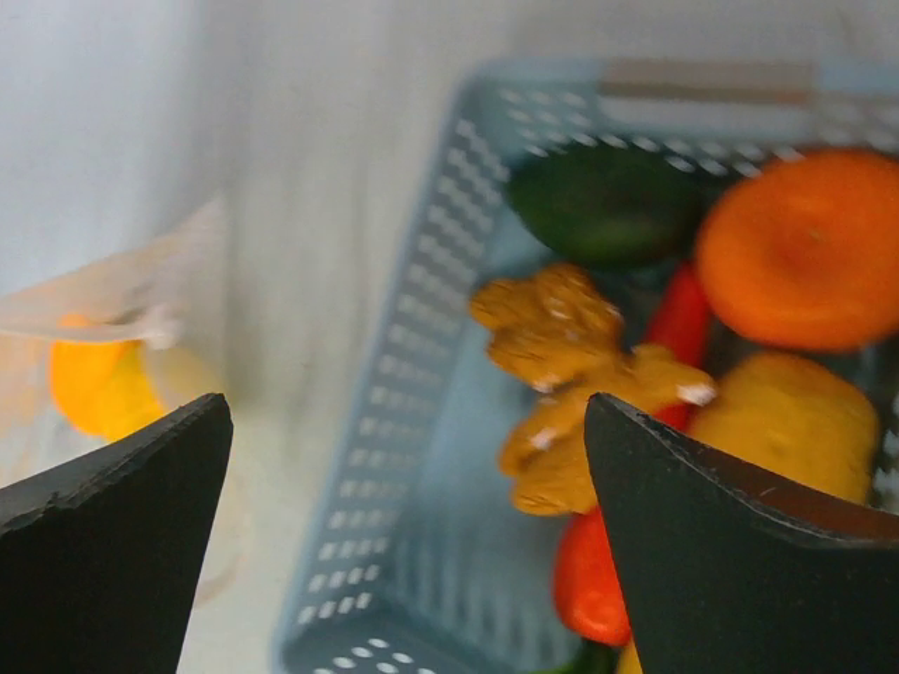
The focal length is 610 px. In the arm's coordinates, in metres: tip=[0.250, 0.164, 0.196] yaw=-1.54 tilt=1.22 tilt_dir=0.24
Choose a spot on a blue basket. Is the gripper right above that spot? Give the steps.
Blue basket: pixel (419, 597)
Where the gripper would land: (554, 454)
Offset right in the image ≈ -0.090 m
Offset up in the image ≈ -0.067 m
Image right, in the arm's axes = (cos(yaw), sin(yaw)) = (cos(-1.54), sin(-1.54)) = (0.031, -1.000)
Image up, in the arm's axes = (-sin(yaw), cos(yaw)) = (1.000, 0.031)
Move = offset right × image right + offset up × image up = -0.090 × (0.031, -1.000) + (-0.067) × (1.000, 0.031) = (-0.070, 0.088) m
Goal = tip + move = (0.250, 0.164) + (-0.070, 0.088) = (0.180, 0.252) m
Length of the move = √((-0.070)² + 0.088²) = 0.112 m
Lined up (within 0.02 m)? 0.112 ≥ 0.02, so no
